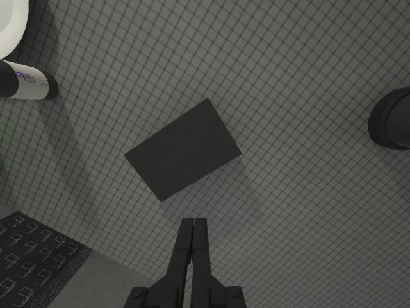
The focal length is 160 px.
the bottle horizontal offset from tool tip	Left by 215 millimeters.
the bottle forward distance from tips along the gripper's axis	102 millimeters.
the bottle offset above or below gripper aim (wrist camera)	Up by 126 millimeters.
